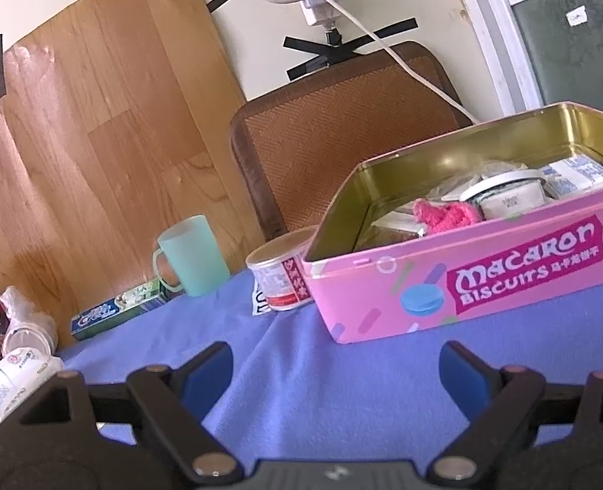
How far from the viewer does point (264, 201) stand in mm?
609

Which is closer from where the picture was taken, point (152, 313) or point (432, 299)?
point (432, 299)

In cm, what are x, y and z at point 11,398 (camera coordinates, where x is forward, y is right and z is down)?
(33.8, -32.0, 16.3)

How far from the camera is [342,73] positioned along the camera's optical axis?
1.885 ft

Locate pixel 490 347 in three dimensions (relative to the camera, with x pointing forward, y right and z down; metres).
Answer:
(0.222, 0.113, 0.062)

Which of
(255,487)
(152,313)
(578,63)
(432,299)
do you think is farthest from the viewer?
(152,313)

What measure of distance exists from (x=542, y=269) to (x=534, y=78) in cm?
44.1

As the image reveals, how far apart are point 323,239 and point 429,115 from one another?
1.224 feet

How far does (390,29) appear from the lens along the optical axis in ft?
1.915

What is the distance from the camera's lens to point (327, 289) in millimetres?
275

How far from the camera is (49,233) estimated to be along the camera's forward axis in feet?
2.069

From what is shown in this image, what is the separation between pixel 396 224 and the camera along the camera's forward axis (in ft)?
1.246

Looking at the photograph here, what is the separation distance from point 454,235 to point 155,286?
497 millimetres

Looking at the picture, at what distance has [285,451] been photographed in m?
0.211

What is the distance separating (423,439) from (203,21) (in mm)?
613

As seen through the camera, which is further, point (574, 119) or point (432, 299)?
point (574, 119)

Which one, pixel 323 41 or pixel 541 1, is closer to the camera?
pixel 541 1

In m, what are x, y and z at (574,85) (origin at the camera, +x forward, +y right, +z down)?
(0.432, 0.366, -0.221)

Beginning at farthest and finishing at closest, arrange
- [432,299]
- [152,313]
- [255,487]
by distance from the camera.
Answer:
1. [152,313]
2. [432,299]
3. [255,487]

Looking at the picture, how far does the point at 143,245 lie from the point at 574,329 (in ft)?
2.032

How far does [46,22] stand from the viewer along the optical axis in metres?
0.522

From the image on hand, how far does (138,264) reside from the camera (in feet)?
2.142

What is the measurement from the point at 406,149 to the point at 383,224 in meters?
0.162
